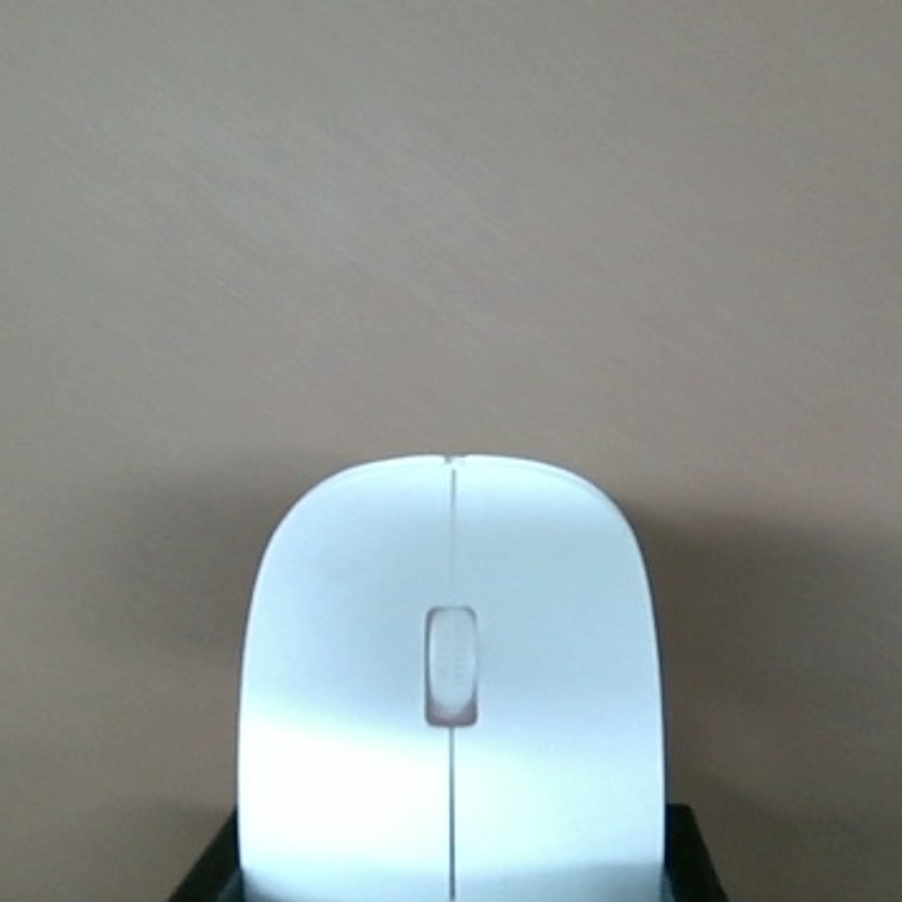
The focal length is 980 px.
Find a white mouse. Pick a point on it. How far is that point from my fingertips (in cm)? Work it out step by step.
Where the fingertips would meet: at (461, 851), depth ≈ 16.4 cm
White mouse: at (451, 685), depth ≈ 13.4 cm
Forward = object depth - fingertip depth = 13.4 - 16.4 = -3.0 cm
Right of the fingertips ≈ 0.0 cm
Down from the fingertips ≈ -3.4 cm
Straight-line distance = √(forward² + right² + down²) = √((-3.0)² + 0.0² + (-3.4)²) = 4.5 cm
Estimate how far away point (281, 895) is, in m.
0.13
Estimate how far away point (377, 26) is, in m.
0.17
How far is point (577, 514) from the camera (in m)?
0.14
